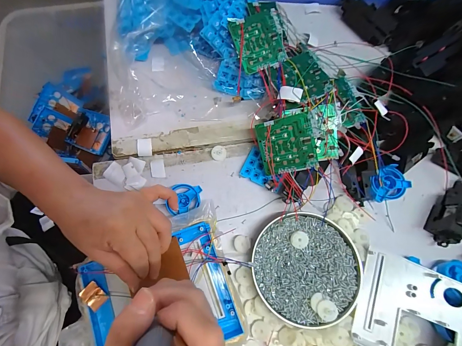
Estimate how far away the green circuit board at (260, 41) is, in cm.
33.3
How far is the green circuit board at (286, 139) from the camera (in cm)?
31.5
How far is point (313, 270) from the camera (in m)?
0.298
